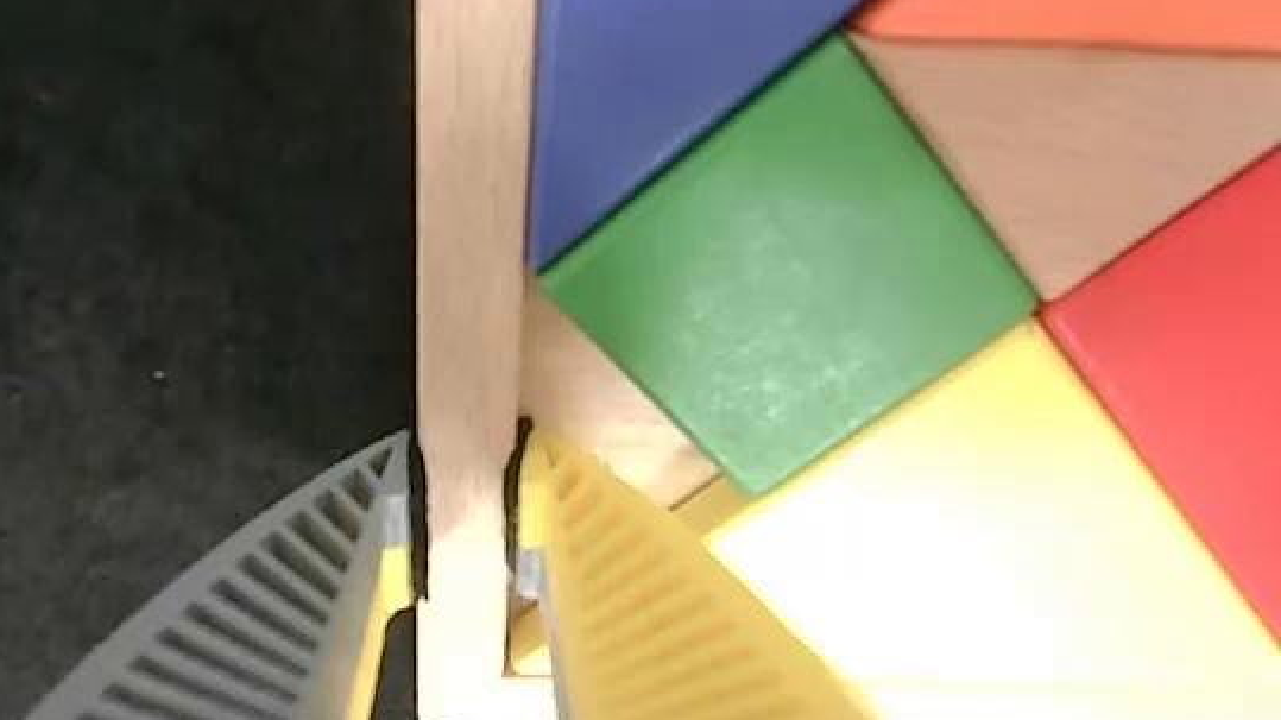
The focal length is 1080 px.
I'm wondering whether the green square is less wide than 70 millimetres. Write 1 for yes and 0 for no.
1
